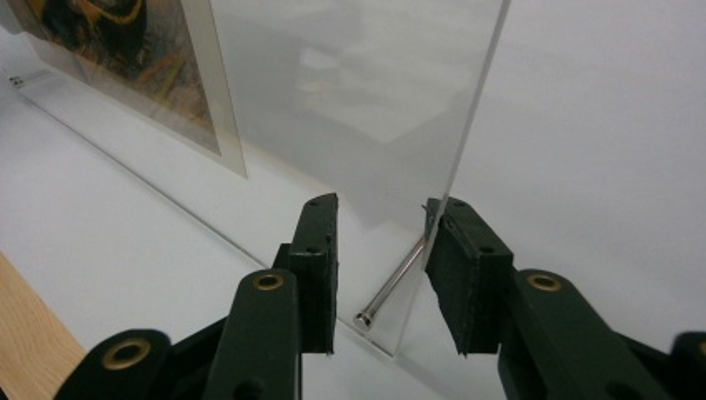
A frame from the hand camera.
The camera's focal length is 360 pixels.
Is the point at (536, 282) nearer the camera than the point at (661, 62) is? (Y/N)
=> Y.
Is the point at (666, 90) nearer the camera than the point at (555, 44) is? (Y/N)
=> Y.
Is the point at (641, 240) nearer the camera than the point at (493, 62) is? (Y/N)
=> Y.
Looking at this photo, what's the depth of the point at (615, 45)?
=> 250 mm.
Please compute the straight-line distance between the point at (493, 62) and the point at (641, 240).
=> 145 mm.
